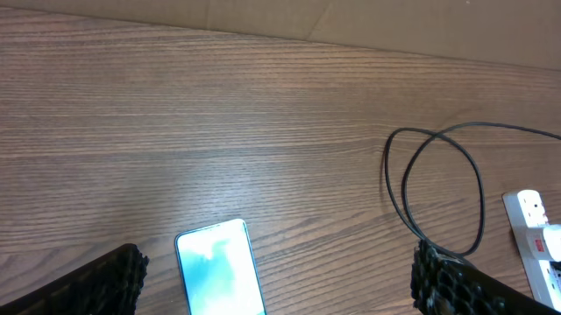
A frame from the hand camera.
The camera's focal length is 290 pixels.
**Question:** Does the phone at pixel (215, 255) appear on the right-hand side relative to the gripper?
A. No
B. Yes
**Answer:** A

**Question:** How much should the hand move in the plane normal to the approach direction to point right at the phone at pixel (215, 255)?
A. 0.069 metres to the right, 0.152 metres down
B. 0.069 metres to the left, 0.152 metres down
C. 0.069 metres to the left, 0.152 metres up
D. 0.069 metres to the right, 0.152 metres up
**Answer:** B

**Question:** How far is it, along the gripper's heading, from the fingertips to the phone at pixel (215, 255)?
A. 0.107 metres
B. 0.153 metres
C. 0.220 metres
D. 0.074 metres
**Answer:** B

